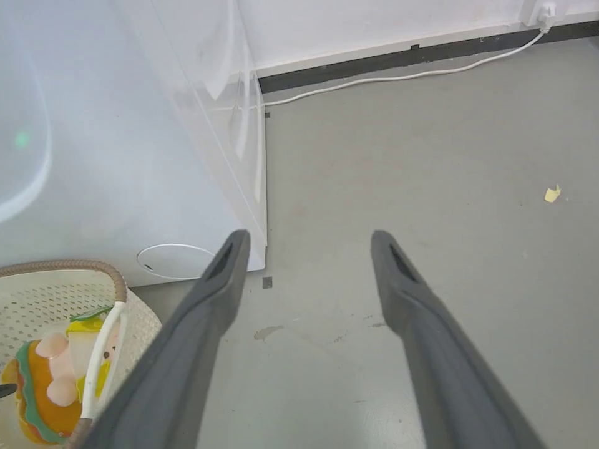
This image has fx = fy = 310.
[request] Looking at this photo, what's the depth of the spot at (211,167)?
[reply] approx. 0.304 m
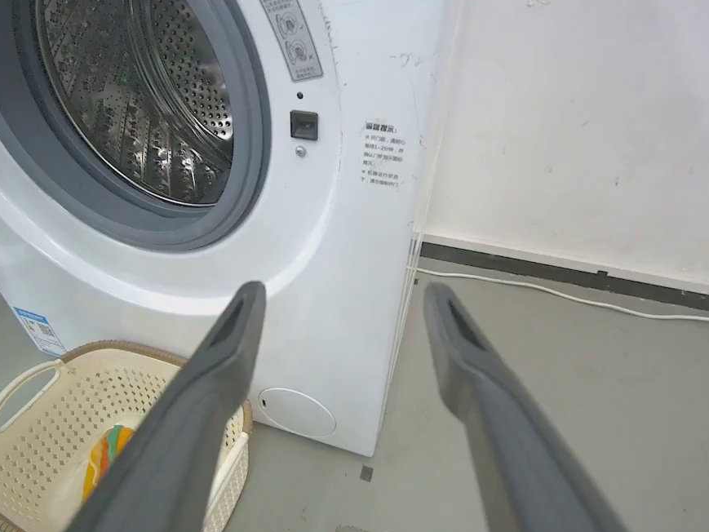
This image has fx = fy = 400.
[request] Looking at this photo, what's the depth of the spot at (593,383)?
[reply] approx. 0.718 m
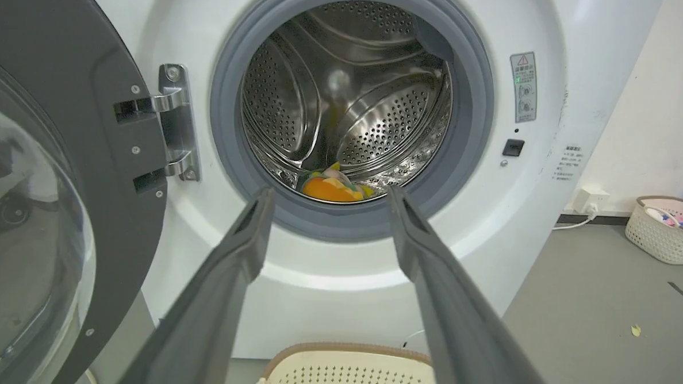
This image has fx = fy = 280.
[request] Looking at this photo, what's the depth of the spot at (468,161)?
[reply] approx. 0.363 m
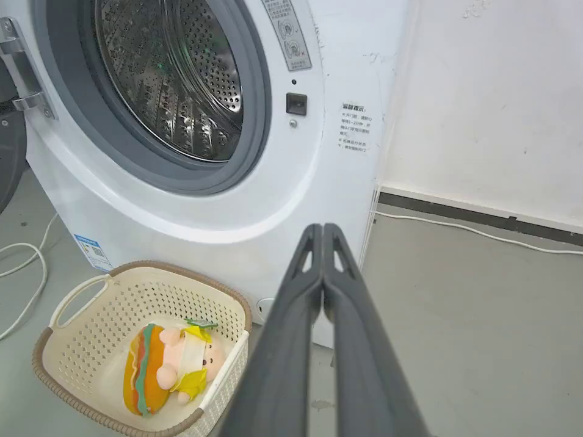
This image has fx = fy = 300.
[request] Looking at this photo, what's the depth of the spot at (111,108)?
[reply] approx. 0.507 m
